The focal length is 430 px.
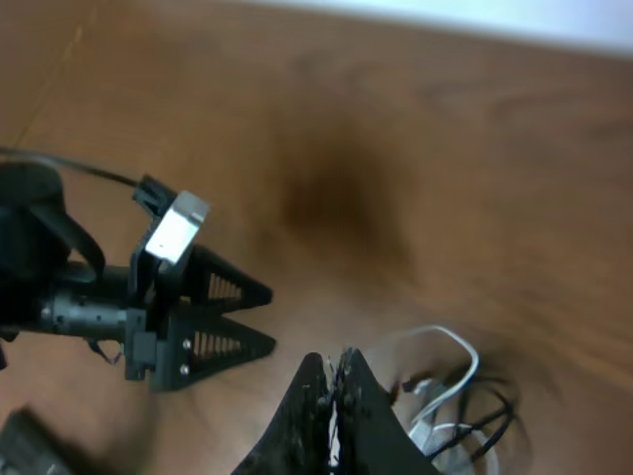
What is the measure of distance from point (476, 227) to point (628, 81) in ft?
0.841

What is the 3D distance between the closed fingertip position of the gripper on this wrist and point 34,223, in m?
0.279

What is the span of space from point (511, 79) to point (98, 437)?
2.432ft

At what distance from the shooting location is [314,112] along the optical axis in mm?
651

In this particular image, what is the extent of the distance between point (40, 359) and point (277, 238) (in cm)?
43.0

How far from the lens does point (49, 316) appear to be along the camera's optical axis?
32.2 centimetres

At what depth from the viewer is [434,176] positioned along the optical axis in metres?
0.553

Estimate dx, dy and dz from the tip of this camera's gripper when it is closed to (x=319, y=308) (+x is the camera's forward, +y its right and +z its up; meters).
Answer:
(0.451, 0.003, -0.055)

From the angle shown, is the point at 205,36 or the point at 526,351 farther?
the point at 205,36

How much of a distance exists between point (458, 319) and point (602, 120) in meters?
0.296

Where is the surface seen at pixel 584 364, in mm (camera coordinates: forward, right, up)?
(431, 274, -130)

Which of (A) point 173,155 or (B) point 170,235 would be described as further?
(A) point 173,155

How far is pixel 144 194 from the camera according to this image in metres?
0.346

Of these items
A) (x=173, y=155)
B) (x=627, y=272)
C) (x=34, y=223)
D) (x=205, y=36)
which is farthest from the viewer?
(x=205, y=36)

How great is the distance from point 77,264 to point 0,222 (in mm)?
67

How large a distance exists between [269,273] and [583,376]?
38.1cm

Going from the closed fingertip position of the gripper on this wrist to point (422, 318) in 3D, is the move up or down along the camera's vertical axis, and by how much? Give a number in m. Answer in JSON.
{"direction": "down", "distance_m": 0.060}

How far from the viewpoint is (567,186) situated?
494 mm

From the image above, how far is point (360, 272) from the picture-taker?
21.40 inches

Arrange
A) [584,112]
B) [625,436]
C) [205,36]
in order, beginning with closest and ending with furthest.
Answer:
1. [625,436]
2. [584,112]
3. [205,36]

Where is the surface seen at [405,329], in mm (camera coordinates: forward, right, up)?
(502, 105, -108)

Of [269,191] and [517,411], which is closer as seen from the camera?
[517,411]

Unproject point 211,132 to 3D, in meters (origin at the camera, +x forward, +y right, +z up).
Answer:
(0.707, -0.173, 0.173)

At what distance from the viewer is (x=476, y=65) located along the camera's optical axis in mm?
585

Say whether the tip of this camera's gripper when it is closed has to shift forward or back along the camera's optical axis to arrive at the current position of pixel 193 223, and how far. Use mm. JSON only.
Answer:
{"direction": "forward", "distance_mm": 233}

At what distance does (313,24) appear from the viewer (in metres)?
0.713

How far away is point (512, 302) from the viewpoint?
474 mm
